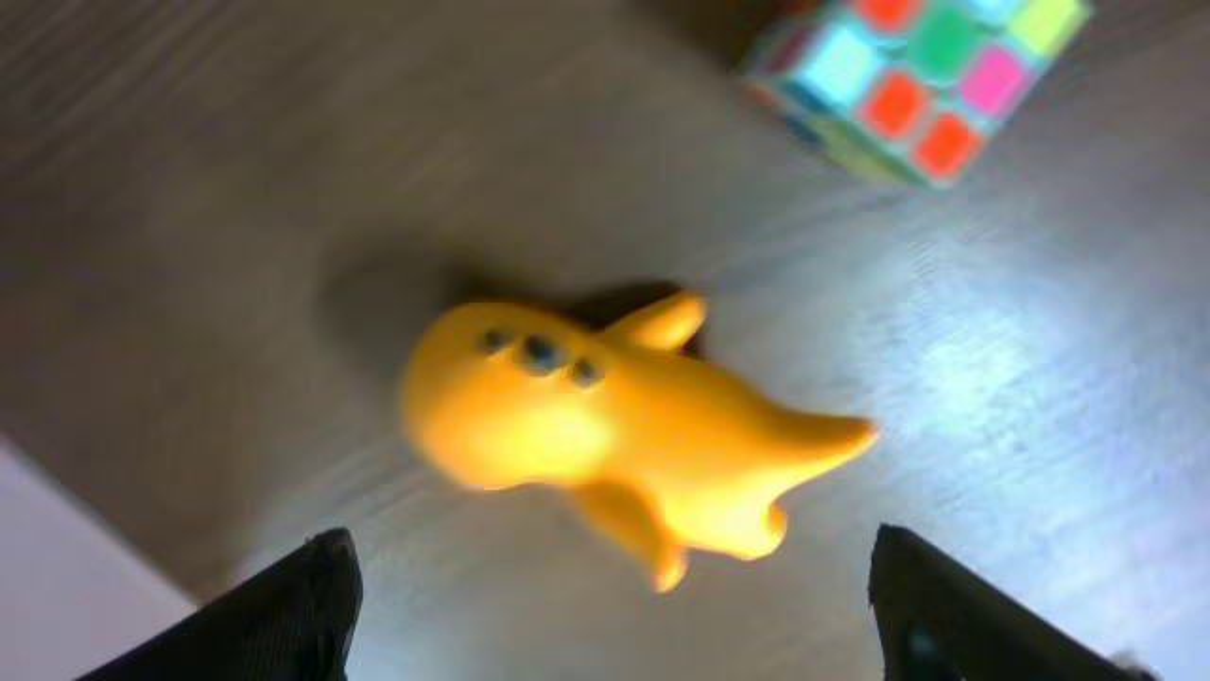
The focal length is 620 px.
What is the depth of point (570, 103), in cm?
21.2
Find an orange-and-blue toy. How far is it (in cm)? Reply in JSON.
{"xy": [549, 403], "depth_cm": 17.8}
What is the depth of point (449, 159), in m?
0.21
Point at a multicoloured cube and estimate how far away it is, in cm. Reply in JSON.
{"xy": [893, 78], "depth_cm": 16.3}
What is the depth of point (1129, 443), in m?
0.28
